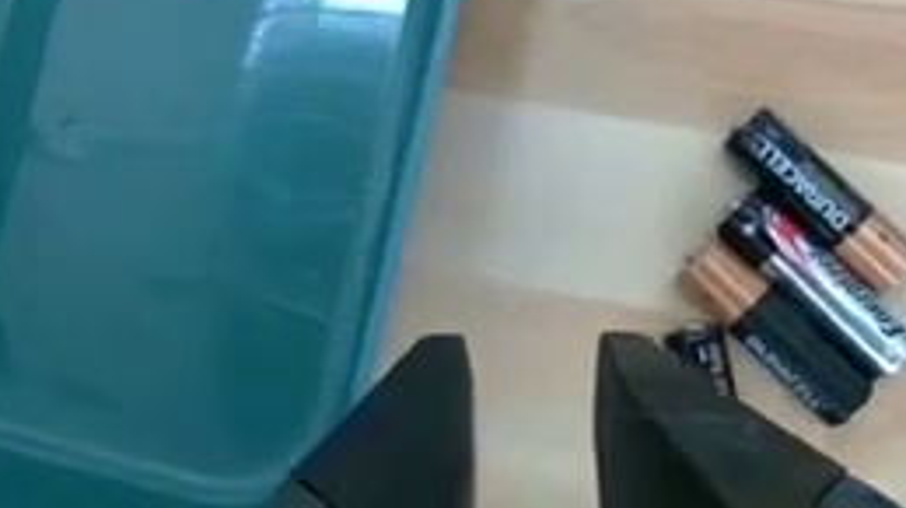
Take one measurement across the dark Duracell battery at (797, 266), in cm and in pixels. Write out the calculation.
Real size ≈ 5.0 cm
Edges: (736, 208), (904, 367)
Apparent size = √((904 − 736)² + (367 − 208)²) = 231 px
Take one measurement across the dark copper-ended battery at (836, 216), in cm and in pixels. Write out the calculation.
Real size ≈ 4.9 cm
Edges: (741, 127), (904, 280)
Apparent size = √((904 − 741)² + (280 − 127)²) = 224 px
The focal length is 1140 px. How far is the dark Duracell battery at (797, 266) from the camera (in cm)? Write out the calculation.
Depth = focal length × real size ÷ apparent size = 1140 × 5.0 ÷ 231 = 24.7 cm
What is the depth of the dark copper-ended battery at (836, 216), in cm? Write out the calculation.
Depth = focal length × real size ÷ apparent size = 1140 × 4.9 ÷ 224 = 24.9 cm
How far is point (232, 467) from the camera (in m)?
0.269
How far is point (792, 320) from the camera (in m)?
0.251
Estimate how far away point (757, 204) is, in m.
0.254
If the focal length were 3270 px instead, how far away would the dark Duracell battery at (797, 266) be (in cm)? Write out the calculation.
Depth = focal length × real size ÷ apparent size = 3270 × 5.0 ÷ 231 = 70.8 cm
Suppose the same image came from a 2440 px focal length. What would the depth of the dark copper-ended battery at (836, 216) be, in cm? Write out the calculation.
Depth = focal length × real size ÷ apparent size = 2440 × 4.9 ÷ 224 = 53.4 cm
